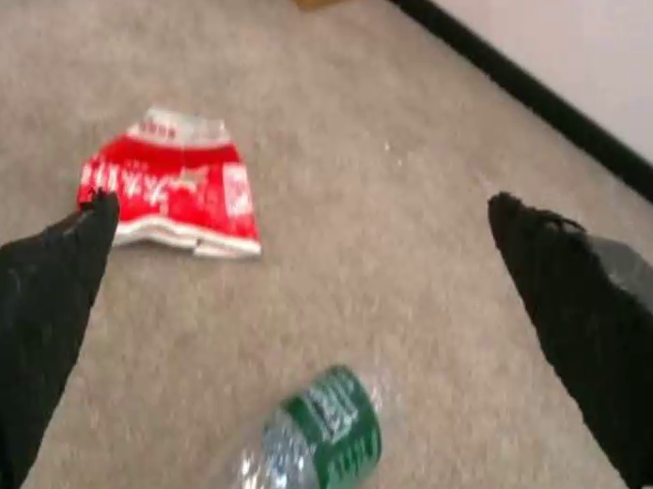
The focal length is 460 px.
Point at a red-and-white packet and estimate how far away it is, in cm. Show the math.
Position in the image: (175, 170)
Opposite edges: (83, 169), (250, 191)
Size in the image = √((250 - 83)² + (191 - 169)²) = 168 px
True size ≈ 14.8 cm
Distance from the camera = focal length × true size / size in the image = 460 × 14.8 / 168 = 40.5 cm
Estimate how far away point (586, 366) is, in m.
0.09
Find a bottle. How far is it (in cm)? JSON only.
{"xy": [316, 447], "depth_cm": 26.2}
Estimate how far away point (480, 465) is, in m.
0.37
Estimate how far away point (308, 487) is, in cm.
25.4
